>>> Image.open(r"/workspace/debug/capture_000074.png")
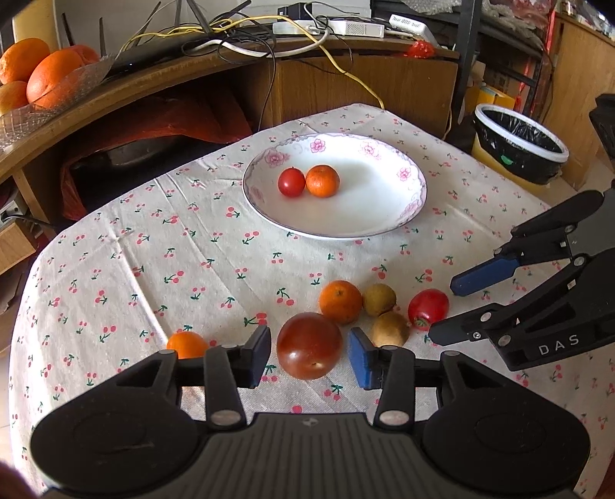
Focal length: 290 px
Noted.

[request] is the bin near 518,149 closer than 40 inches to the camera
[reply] yep
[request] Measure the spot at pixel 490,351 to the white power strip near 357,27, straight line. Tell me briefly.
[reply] They're about 23.8 inches apart.
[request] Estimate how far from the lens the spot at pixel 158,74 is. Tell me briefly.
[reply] Approximately 10.1 inches.
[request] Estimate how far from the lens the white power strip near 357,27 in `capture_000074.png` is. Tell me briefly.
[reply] Maybe 16.7 inches.
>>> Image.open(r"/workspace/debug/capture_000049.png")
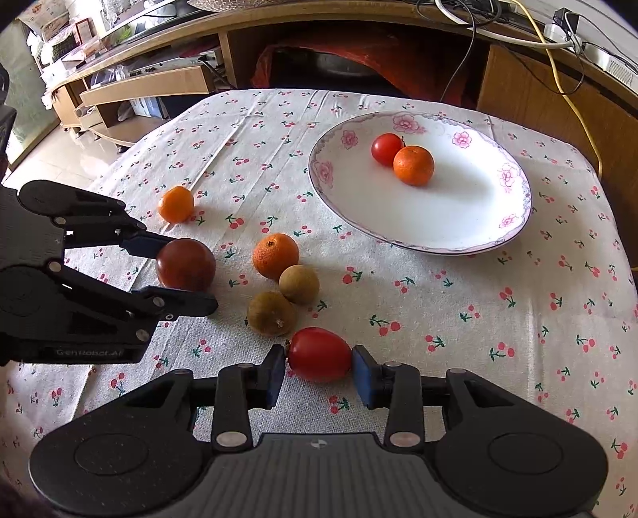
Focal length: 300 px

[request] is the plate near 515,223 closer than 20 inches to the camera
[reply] yep
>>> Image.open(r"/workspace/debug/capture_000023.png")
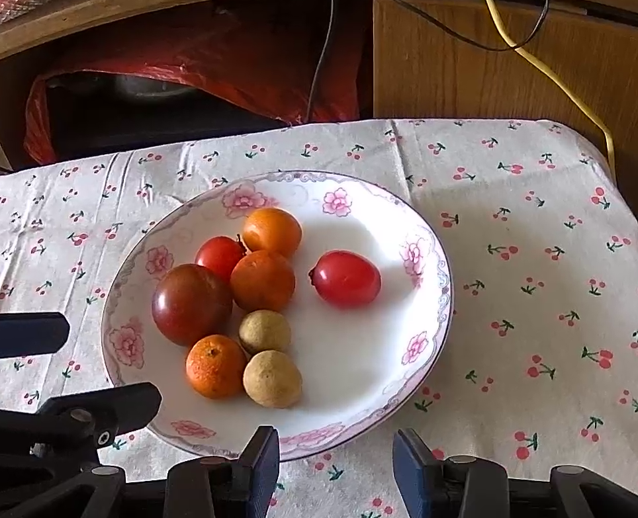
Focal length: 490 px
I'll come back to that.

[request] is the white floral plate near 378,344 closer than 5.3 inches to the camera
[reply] nope
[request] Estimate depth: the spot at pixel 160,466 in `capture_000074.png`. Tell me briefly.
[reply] Looks like 1.6 inches.
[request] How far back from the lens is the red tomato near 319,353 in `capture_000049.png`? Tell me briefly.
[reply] About 5.3 inches.
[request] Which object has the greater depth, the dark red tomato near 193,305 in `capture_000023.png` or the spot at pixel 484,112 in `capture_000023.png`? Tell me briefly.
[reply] Farther: the spot at pixel 484,112 in `capture_000023.png`
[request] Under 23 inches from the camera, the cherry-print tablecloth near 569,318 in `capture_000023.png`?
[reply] yep
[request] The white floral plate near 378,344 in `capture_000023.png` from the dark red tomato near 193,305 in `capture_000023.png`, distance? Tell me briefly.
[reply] 3.7 inches
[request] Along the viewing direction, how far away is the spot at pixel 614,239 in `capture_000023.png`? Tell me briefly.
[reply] 10.9 inches.
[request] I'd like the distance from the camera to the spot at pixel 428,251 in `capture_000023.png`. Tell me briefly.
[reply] It's about 9.9 inches away.
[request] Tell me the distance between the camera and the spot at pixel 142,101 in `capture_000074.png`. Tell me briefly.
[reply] Maybe 14.7 inches.
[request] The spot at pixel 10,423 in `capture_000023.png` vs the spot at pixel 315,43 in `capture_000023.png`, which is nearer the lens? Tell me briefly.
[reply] The spot at pixel 10,423 in `capture_000023.png` is closer.
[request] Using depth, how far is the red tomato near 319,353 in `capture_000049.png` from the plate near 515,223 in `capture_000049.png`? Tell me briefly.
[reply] Looks like 6.3 inches.
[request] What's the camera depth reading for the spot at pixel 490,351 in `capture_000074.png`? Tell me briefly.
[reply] Looks like 7.2 inches.
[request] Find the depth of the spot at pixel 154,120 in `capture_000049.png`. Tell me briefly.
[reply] Estimated at 27.4 inches.
